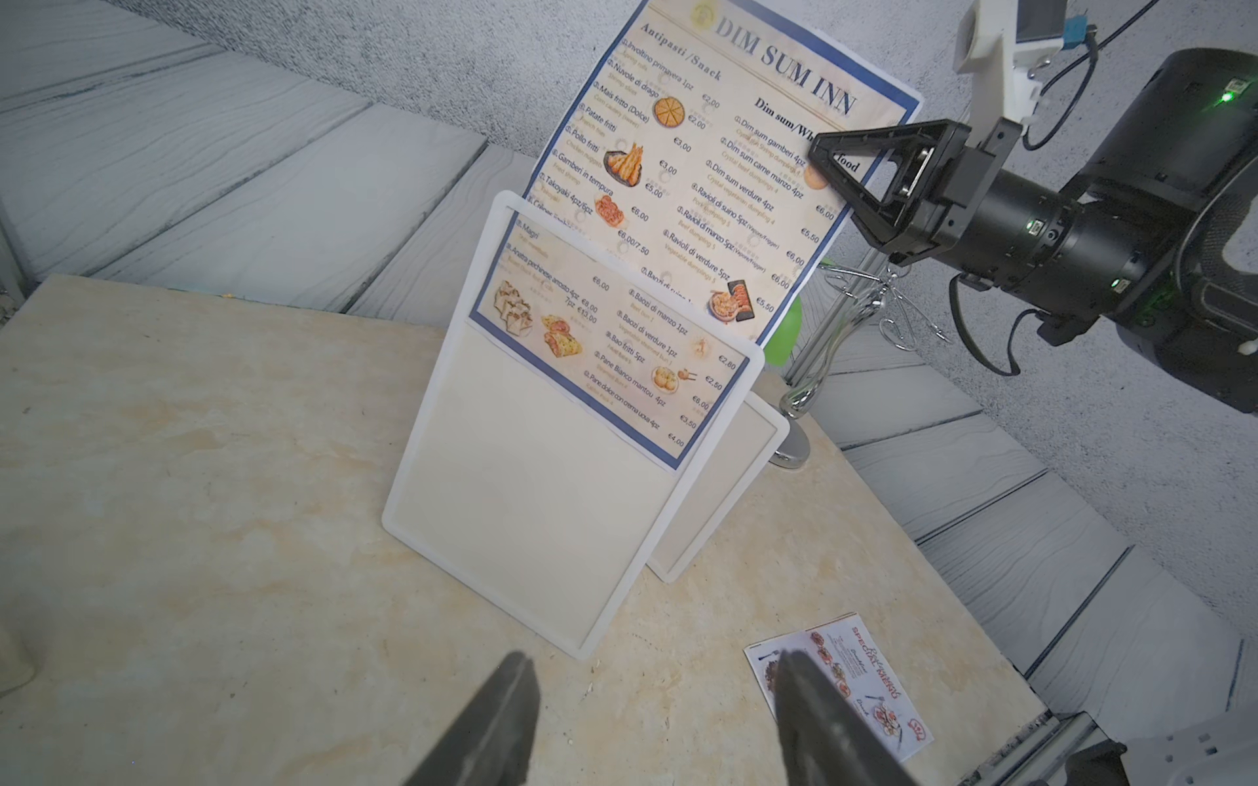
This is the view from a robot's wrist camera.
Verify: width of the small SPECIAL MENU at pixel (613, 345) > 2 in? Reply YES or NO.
YES.

